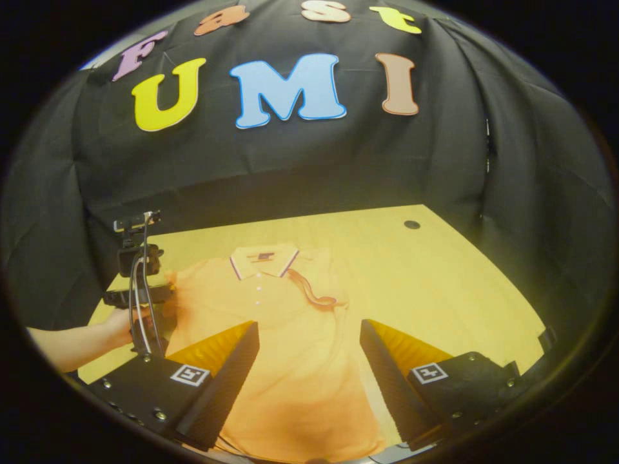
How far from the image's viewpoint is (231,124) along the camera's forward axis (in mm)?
525

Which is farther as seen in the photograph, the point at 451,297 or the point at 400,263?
the point at 400,263

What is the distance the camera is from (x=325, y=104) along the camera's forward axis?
51.8cm

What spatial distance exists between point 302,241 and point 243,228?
0.711 ft

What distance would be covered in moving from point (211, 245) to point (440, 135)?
2.877 feet

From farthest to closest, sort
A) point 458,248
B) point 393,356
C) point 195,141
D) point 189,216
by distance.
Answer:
point 189,216
point 195,141
point 458,248
point 393,356

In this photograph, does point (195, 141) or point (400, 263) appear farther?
point (195, 141)

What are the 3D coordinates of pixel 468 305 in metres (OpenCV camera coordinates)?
(0.338, 0.173, 0.313)

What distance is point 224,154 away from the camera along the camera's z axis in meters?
0.573

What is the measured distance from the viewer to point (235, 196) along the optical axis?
650mm

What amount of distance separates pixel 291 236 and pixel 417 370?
0.539 meters

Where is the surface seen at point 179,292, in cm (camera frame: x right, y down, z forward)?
(-30.4, 15.9, 39.2)

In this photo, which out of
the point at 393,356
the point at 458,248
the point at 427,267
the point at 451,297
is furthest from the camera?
the point at 458,248

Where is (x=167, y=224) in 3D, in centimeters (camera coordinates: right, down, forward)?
(-55.4, -3.7, 66.6)

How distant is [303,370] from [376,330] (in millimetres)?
216

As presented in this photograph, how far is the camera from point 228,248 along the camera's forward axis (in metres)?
0.549

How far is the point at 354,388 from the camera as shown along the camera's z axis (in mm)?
217

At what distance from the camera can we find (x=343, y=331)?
314 mm

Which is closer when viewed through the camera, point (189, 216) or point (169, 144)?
point (169, 144)

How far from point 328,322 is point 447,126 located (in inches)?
31.06

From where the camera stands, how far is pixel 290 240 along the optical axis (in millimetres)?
573

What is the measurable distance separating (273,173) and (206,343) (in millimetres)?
606

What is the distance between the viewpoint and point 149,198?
0.599m
